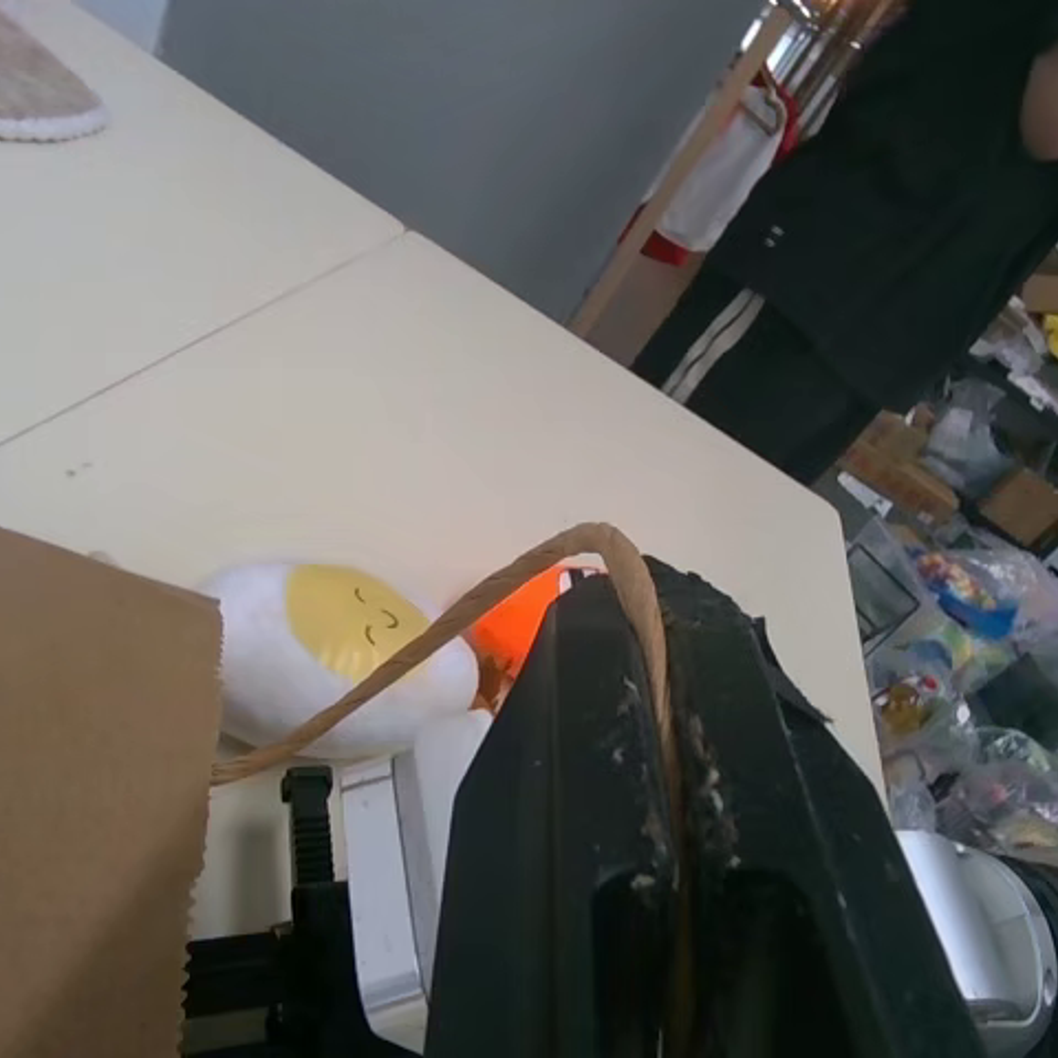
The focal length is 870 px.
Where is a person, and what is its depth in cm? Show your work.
Pixel: (915, 199)
Edges: (853, 67), (1023, 281)
Apparent size = √((1023 − 853)² + (281 − 67)²) = 273 px
Real size ≈ 29.2 cm
Depth = focal length × real size ÷ apparent size = 870 × 29.2 ÷ 273 = 93.1 cm
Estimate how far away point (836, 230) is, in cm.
91.1
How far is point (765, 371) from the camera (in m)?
0.957
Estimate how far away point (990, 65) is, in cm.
85.1
